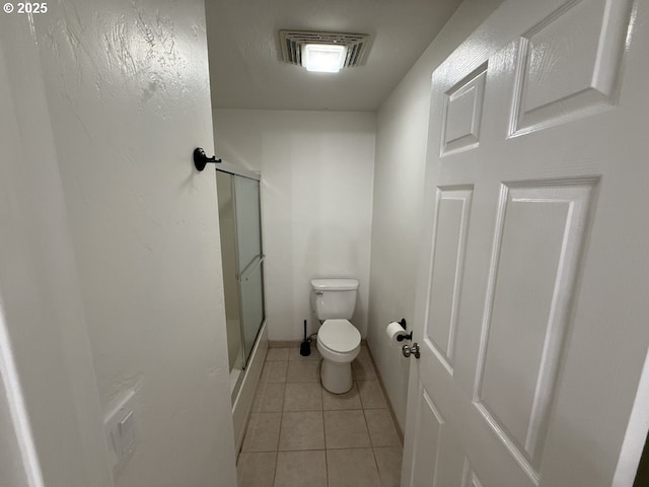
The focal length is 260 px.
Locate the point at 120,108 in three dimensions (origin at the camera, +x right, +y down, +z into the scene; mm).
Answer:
(-403, -267, 505)

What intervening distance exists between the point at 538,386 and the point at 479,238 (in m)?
0.34

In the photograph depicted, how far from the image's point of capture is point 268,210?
236 cm

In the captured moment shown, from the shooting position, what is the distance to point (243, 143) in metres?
2.22

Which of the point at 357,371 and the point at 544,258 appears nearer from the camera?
the point at 544,258

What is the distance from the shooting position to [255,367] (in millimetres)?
2049

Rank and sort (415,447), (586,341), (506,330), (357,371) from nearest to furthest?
(586,341)
(506,330)
(415,447)
(357,371)

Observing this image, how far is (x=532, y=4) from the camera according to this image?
0.52 metres

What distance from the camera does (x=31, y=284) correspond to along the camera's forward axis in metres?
0.28

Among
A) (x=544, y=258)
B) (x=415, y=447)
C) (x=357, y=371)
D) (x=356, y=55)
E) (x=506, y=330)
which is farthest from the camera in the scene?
(x=357, y=371)

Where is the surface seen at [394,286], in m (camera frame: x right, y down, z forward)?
(0.49, 0.30, 1.77)

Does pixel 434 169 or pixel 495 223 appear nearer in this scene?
pixel 495 223

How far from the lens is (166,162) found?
66 cm

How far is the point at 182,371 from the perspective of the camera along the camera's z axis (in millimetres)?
739

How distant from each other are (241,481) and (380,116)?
2632 millimetres

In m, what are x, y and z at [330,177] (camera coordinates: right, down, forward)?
(0.05, -0.60, 2.32)

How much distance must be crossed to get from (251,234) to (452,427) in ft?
5.93

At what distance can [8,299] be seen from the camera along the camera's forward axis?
0.86 feet

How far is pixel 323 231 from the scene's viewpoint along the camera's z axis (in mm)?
2420

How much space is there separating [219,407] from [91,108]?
3.41ft

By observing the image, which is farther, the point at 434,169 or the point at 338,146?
the point at 338,146

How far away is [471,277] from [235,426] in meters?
1.58

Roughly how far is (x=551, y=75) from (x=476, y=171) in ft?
0.80
